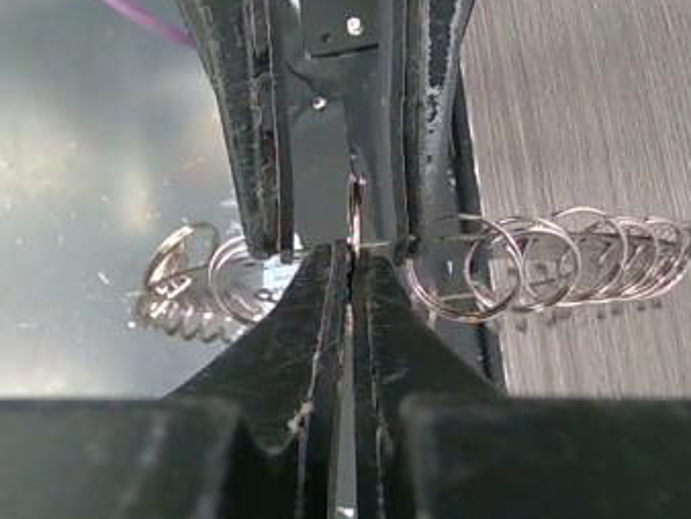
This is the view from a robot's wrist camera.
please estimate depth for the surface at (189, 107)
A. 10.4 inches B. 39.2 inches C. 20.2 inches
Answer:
C. 20.2 inches
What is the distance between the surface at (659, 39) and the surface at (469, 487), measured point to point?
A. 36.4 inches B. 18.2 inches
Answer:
B. 18.2 inches
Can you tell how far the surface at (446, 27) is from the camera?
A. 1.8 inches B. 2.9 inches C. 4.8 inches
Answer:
C. 4.8 inches
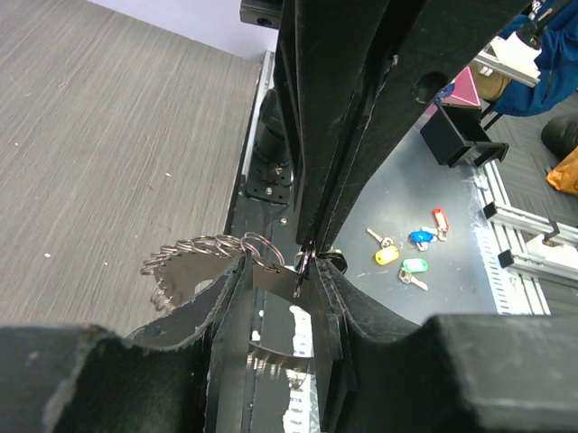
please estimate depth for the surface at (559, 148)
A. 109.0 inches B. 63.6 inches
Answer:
A. 109.0 inches
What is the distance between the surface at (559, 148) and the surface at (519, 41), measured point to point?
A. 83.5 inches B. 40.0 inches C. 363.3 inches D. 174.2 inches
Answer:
A. 83.5 inches
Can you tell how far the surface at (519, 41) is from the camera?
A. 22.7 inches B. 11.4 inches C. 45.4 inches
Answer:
C. 45.4 inches
